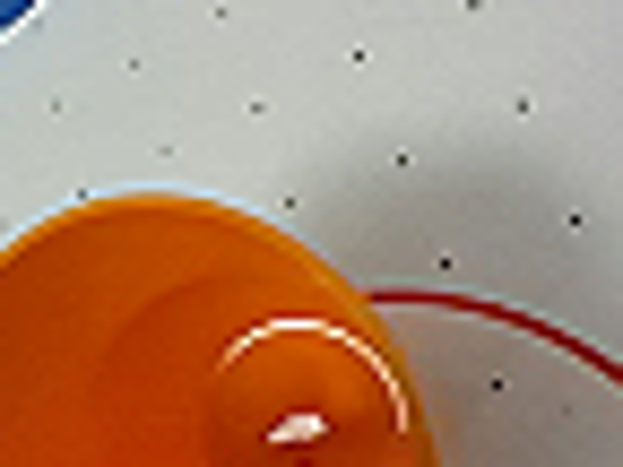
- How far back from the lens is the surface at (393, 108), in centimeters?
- 17.6 cm
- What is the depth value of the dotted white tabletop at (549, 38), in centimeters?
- 16.7 cm
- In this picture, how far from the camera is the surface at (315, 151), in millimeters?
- 180 mm
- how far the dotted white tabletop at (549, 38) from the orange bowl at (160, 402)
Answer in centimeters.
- 11.0 cm
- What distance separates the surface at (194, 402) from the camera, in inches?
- 6.8 in
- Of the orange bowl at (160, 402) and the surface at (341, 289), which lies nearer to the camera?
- The surface at (341, 289)
